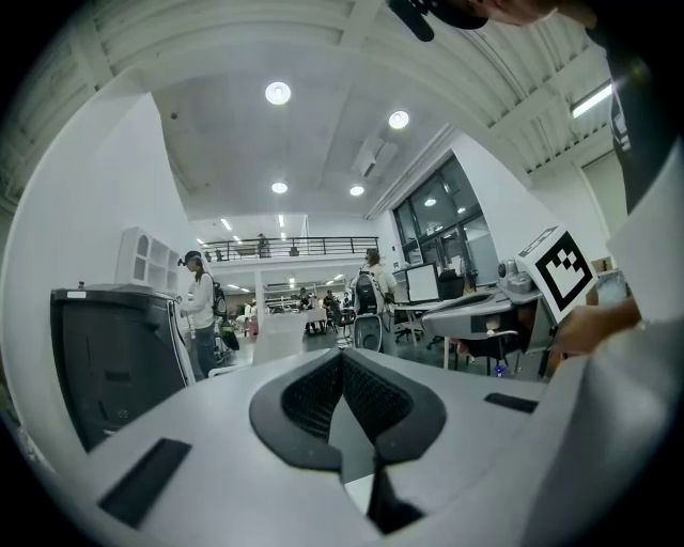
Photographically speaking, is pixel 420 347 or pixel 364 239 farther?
pixel 364 239

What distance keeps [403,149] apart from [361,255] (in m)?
3.878

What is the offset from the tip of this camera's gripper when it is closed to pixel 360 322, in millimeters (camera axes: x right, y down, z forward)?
(216, 488, 1530)

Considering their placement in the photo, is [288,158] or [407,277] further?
[288,158]

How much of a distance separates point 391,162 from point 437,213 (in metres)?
2.234

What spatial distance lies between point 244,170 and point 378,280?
17.586ft

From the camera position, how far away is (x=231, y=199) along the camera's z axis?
4934mm

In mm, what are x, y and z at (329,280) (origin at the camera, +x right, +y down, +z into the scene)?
(-397, 403, 6601)

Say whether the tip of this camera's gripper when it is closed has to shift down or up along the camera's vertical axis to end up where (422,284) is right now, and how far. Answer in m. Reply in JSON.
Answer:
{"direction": "down", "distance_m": 0.106}

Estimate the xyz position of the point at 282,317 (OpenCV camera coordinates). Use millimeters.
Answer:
(-339, 284, 918)

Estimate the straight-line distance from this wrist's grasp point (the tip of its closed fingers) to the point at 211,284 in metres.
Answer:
1.890

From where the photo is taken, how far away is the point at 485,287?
122.50 inches

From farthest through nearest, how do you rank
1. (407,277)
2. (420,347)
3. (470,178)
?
1. (470,178)
2. (420,347)
3. (407,277)

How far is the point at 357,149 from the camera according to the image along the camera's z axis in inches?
168.65

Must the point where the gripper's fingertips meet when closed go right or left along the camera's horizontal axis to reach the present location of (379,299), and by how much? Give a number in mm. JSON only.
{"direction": "right", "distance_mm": 399}

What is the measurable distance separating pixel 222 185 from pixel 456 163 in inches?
284.48

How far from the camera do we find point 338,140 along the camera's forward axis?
396.4 cm

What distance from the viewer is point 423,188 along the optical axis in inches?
181.01

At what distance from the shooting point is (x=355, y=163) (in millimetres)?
4522

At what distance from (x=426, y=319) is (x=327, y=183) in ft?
20.098

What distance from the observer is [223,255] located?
5.024 m

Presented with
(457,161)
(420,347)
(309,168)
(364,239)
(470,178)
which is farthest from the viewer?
(364,239)

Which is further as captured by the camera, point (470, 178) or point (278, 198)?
point (278, 198)

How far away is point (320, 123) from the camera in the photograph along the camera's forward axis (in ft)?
11.201

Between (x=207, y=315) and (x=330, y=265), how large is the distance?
4.372 metres

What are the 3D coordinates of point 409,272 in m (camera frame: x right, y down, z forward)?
(0.842, 0.028, 1.834)

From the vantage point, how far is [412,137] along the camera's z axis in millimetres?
3722
